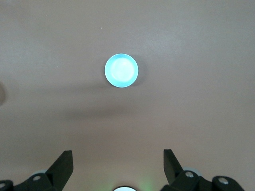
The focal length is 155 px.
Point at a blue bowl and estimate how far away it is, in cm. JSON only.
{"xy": [121, 70], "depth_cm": 59.1}
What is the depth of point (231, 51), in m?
0.552
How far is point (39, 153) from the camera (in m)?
0.690
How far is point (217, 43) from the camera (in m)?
0.549
